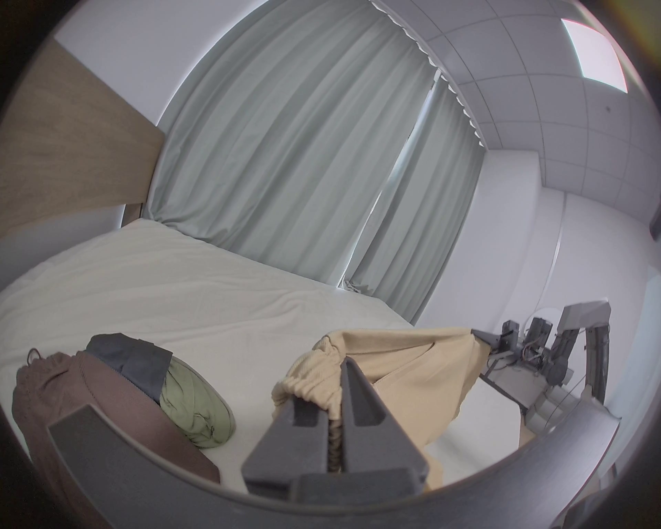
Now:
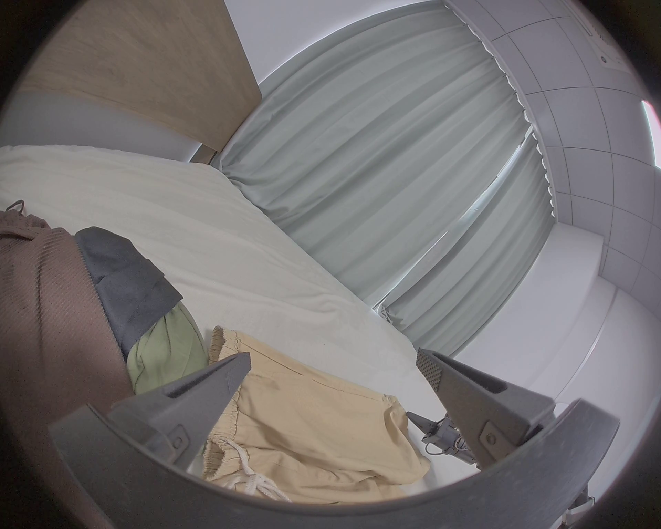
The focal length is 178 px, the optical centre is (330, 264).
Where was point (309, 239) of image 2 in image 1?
[256, 249]
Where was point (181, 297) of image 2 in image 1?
[171, 352]
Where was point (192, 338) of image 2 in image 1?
[190, 375]
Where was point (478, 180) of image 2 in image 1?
[396, 139]
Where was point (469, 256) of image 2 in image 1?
[408, 209]
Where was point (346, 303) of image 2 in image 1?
[308, 293]
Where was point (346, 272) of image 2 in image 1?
[301, 264]
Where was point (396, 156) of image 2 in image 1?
[309, 144]
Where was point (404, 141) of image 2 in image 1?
[313, 127]
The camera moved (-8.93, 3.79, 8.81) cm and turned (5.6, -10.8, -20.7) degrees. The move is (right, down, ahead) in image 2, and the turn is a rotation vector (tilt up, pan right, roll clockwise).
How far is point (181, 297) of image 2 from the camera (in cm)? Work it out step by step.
Match in image 1: (171, 352)
Lens distortion: too large to triangulate
Depth ≈ 18.2 cm
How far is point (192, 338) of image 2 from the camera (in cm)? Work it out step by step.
Match in image 1: (190, 375)
Lens distortion: too large to triangulate
Depth ≈ 15.6 cm
